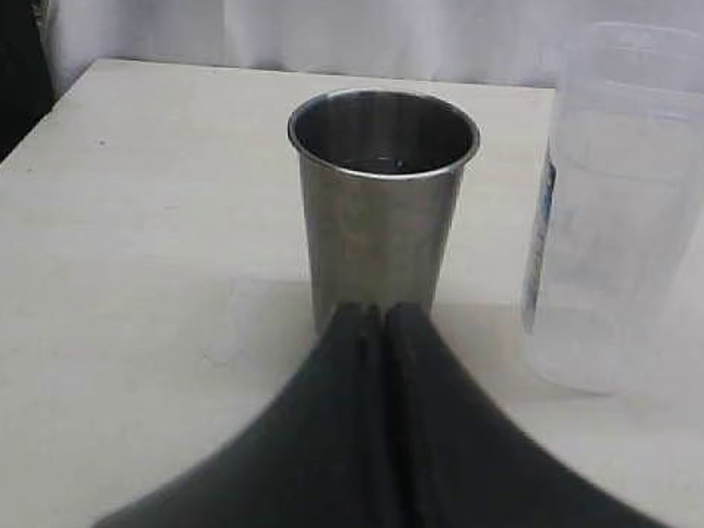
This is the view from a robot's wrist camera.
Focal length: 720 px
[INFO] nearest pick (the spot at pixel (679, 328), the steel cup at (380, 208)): The steel cup at (380, 208)
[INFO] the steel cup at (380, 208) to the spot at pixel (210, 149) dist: 275 mm
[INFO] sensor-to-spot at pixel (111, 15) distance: 641 mm
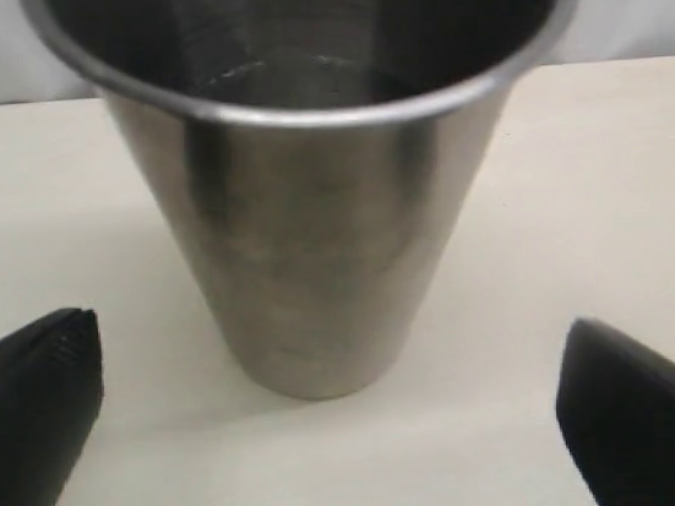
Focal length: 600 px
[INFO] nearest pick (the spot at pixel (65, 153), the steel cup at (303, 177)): The steel cup at (303, 177)
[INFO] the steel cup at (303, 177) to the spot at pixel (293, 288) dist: 38 mm
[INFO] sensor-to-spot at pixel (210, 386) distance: 185 mm
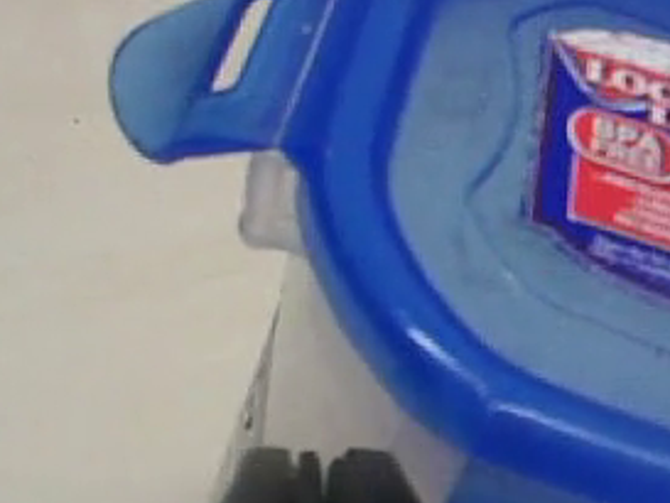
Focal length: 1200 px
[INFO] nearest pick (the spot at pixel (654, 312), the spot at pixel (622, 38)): The spot at pixel (654, 312)
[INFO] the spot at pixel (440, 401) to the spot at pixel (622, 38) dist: 61 mm
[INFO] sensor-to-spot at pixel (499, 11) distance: 150 mm
